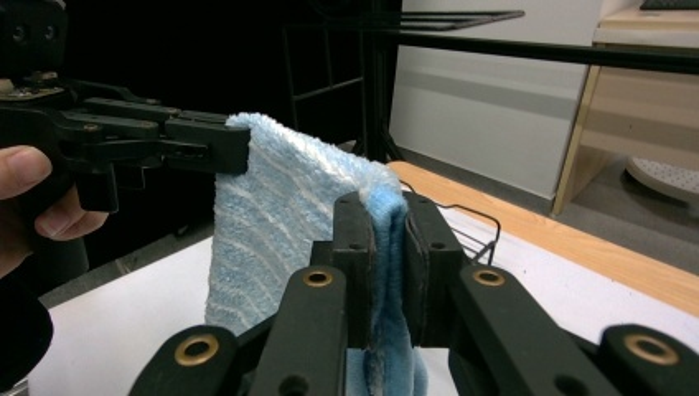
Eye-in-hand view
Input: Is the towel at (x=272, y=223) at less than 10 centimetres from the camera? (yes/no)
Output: no
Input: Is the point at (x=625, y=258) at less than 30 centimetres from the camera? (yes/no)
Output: no
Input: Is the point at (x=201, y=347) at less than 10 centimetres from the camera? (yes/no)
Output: yes
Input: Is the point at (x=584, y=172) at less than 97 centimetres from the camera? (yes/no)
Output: no
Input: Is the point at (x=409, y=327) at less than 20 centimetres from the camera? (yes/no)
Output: yes
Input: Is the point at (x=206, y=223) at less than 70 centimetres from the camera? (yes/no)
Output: no
